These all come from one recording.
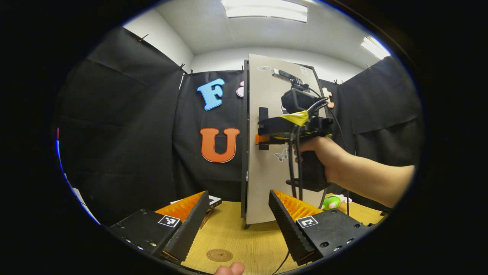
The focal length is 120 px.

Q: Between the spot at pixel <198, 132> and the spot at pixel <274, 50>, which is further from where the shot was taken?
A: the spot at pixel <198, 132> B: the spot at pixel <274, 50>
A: B
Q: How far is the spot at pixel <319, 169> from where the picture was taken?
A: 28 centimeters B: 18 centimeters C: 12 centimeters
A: B
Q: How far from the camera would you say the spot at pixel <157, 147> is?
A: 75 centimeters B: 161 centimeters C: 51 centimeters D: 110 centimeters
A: A
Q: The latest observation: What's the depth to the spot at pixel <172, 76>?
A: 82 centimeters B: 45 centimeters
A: A
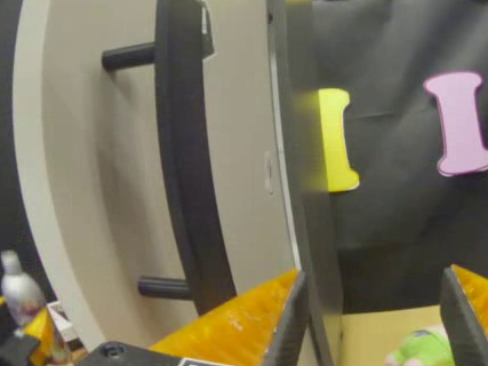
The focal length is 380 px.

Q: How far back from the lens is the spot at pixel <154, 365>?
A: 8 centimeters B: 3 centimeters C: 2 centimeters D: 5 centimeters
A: A
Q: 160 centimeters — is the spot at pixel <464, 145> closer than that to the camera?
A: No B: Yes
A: B
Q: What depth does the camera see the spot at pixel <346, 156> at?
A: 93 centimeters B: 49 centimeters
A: A
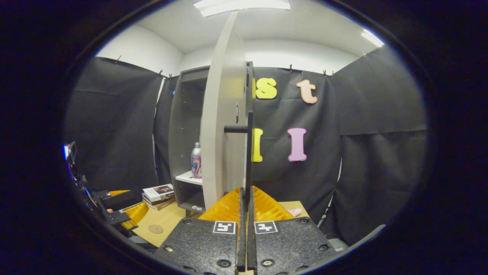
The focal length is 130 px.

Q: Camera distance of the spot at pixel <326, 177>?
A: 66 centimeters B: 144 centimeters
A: A
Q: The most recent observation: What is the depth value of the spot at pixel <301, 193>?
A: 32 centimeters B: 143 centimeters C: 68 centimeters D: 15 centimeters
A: C
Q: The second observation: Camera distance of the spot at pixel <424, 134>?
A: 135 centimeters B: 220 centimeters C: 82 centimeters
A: C
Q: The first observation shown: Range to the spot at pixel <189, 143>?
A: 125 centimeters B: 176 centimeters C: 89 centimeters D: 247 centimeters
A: C
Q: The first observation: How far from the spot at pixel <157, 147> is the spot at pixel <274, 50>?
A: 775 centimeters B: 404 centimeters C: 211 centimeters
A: C
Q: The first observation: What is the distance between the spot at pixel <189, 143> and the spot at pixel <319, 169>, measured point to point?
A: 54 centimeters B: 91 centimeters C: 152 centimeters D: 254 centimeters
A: B
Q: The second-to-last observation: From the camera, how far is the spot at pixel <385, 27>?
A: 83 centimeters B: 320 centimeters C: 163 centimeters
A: A
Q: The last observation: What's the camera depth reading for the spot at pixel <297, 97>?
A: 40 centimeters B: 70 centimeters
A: B
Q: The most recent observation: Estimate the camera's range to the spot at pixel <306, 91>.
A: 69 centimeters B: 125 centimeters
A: A
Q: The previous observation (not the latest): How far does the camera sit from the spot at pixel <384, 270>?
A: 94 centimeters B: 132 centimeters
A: A
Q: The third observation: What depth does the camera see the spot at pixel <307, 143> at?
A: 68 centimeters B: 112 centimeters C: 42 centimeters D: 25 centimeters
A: A
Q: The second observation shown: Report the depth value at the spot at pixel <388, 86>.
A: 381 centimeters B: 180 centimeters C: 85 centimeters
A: C
